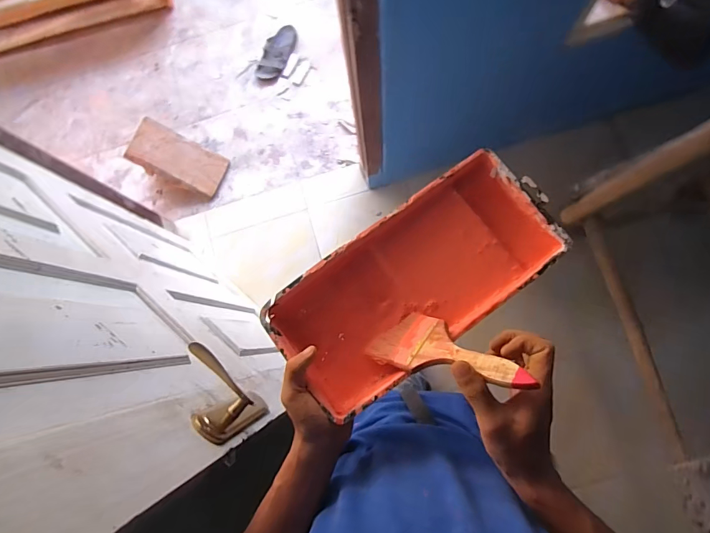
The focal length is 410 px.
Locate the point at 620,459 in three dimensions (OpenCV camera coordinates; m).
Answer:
(0.766, 0.558, 1.179)

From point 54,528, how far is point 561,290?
1436 mm

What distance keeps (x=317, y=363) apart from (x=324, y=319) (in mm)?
53

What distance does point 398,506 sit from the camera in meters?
0.365

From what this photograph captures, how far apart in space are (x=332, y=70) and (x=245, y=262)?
85.2cm

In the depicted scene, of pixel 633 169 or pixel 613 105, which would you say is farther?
pixel 613 105

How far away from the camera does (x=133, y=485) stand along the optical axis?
0.338 meters

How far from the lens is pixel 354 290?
0.486 metres

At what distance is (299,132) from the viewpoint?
5.324 ft

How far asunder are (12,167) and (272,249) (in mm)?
830

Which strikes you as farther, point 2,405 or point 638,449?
point 638,449

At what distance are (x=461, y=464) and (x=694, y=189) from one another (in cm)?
125.4

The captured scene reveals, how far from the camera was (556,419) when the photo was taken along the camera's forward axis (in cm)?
134.9

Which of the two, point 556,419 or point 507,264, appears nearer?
point 507,264

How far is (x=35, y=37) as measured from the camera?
6.129ft

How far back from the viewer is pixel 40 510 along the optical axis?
265mm

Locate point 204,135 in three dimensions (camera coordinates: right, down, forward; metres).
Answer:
(-0.609, -0.531, 1.656)

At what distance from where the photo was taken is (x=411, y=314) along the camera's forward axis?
1.568ft

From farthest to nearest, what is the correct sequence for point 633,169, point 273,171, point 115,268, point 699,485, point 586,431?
1. point 273,171
2. point 586,431
3. point 699,485
4. point 633,169
5. point 115,268

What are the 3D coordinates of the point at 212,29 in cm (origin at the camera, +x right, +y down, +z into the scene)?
(-60.6, -101.0, 174.1)

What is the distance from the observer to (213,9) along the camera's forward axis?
174.6 centimetres

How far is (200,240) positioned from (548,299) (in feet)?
4.241

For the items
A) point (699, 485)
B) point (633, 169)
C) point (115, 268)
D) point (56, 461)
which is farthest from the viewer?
point (699, 485)
